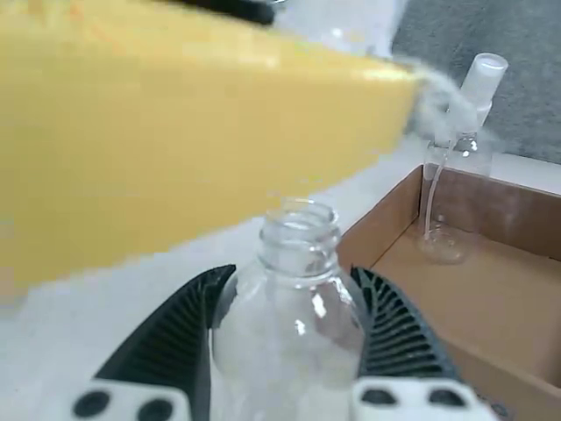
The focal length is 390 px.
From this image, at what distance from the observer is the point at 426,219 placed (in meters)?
0.299

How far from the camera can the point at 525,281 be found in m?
0.274

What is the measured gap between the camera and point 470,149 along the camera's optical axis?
0.244 metres

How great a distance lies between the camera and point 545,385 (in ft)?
0.535

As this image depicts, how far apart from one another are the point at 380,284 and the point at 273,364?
1.55 inches

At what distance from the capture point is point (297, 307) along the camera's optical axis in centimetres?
10.1

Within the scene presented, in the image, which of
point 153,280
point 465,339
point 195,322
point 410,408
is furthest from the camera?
point 153,280

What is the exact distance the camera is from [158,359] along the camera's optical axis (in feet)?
0.287

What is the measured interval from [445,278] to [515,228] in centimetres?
6.4

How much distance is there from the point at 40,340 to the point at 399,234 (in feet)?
0.916

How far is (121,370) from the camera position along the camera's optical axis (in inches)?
3.17

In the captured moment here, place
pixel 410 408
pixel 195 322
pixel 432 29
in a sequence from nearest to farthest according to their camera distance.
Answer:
1. pixel 410 408
2. pixel 195 322
3. pixel 432 29

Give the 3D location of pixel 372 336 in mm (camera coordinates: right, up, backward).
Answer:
(21, -30, -96)

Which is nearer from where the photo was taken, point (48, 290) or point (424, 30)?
point (48, 290)

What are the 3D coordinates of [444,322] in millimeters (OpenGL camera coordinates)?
(101, -72, -256)

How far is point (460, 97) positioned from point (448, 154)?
0.037 m

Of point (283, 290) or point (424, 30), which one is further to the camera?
point (424, 30)

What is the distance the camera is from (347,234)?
262 mm

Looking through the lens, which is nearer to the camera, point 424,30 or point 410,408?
point 410,408

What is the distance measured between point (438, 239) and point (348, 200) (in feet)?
0.333

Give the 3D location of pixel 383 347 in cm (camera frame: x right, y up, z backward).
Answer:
(2.2, -3.2, -9.1)

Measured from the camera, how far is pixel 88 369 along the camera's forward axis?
10.07 inches

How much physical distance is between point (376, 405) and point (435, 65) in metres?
0.453
